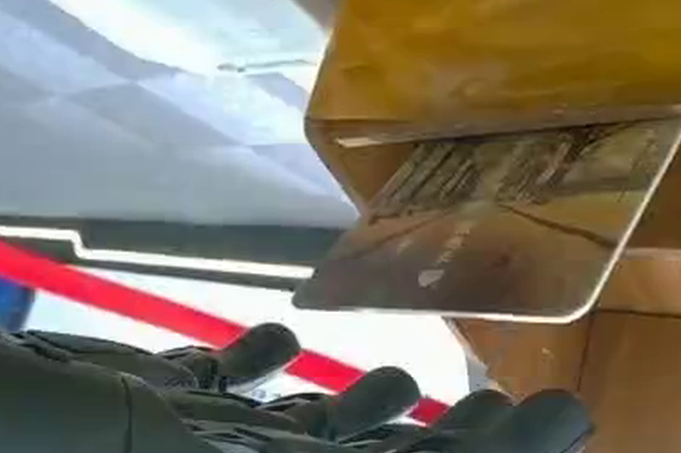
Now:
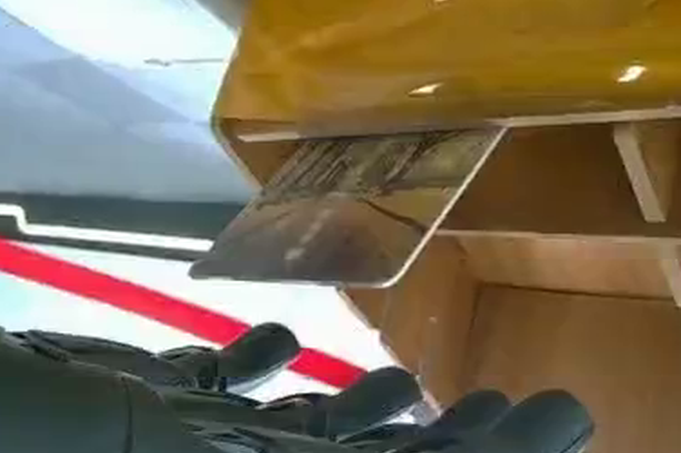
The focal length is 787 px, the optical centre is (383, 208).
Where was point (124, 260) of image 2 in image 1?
[177, 282]
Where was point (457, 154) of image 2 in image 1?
[631, 151]
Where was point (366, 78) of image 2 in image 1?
[500, 64]
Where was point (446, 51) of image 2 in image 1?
[607, 26]
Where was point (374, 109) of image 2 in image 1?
[512, 100]
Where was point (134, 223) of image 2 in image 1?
[187, 246]
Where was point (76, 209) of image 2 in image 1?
[131, 232]
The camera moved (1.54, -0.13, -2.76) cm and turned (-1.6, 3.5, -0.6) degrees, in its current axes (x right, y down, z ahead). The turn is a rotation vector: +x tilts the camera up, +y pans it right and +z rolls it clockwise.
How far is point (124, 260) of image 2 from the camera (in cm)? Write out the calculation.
In image 1: (177, 282)
Lens distortion: small
Without the rotation = (177, 282) rotated by (1.6, -3.5, 0.6) degrees = (125, 259)
Parallax in x = 125 - 124 = 1 px, too small to triangulate
Depth ≈ 430.3 cm
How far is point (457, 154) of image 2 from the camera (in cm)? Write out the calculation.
In image 1: (631, 151)
Lens distortion: small
Without the rotation = (631, 151) rotated by (1.6, -3.5, 0.6) degrees = (580, 132)
Parallax in x = 580 - 457 = 123 px
Pixels from centre = 580 - 383 = 197 px
Depth = (focal length × move right - pixels from centre × move ahead) / parallax = (787 × 1.54 - 197 × (-2.76)) / 123 = (1211.98 - (-543.72)) / 123 = 1755.7 / 123 = 14.3 cm
